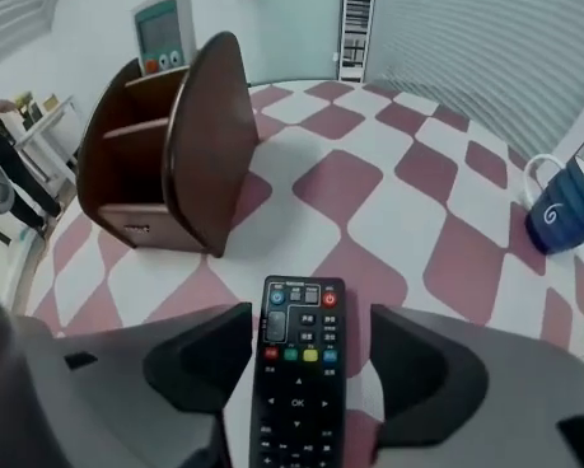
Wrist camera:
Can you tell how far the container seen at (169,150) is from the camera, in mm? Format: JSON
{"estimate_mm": 84}
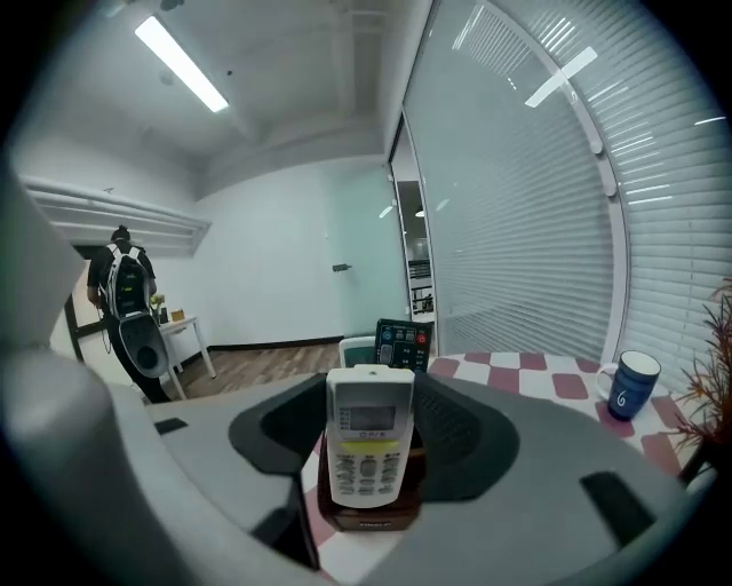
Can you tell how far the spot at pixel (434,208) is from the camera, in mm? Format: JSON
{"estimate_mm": 1057}
